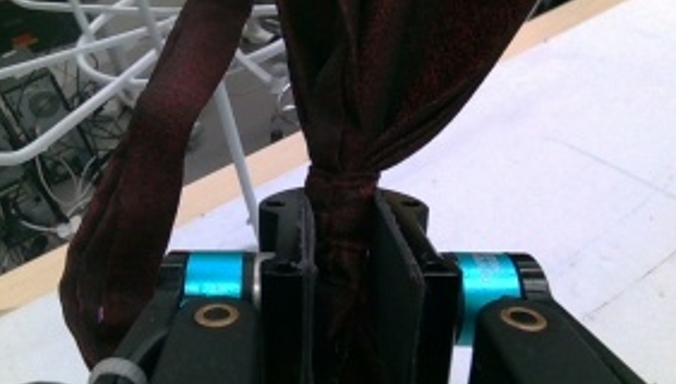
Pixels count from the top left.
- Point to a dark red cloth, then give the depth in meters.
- (379, 66), 0.089 m
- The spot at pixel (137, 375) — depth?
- ~0.063 m
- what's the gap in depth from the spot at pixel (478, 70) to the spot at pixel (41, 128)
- ~1.362 m
